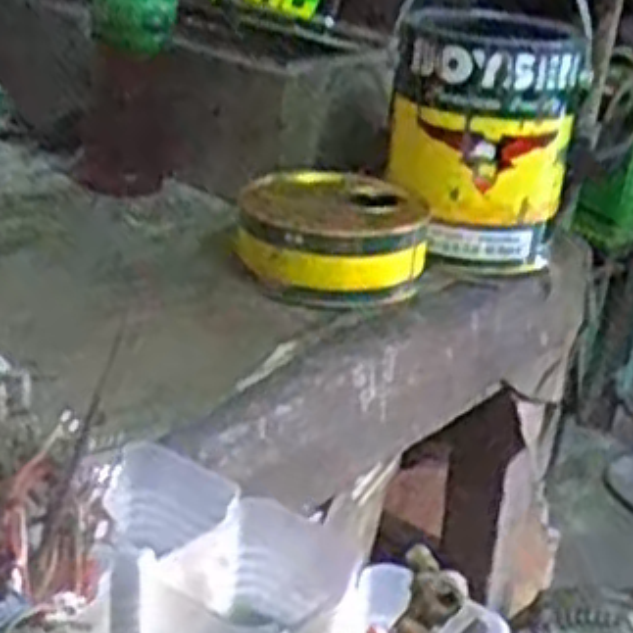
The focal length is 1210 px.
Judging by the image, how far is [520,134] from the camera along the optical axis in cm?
105.4

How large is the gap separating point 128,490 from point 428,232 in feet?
1.414

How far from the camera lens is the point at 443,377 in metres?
1.032

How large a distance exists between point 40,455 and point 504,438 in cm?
64.4

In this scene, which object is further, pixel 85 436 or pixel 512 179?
pixel 512 179

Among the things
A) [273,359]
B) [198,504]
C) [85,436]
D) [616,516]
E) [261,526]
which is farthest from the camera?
[616,516]

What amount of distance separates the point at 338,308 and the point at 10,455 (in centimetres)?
39.2

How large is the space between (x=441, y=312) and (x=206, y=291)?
0.204 metres

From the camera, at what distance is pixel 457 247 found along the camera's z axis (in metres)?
1.074

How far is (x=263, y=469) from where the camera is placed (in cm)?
84.6

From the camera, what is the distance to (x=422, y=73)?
1.077 meters

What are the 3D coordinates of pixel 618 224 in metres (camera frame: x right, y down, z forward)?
(0.417, -0.127, 1.688)

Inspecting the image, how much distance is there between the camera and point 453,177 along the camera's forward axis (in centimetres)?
107.1

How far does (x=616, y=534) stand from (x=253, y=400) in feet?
3.631

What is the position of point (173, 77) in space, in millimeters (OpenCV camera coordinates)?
(-140, -233, 1211)

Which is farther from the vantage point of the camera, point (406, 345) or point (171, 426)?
point (406, 345)

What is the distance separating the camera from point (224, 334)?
95.1 cm

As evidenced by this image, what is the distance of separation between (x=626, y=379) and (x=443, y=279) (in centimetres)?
100.4

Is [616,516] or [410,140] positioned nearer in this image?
[410,140]

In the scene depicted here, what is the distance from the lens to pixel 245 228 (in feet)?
3.336

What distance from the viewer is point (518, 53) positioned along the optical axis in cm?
104.1

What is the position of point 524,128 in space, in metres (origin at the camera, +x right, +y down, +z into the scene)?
(0.178, -0.161, 1.053)

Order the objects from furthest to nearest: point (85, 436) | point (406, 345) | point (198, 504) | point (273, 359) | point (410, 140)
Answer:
point (410, 140) > point (406, 345) > point (273, 359) > point (198, 504) > point (85, 436)
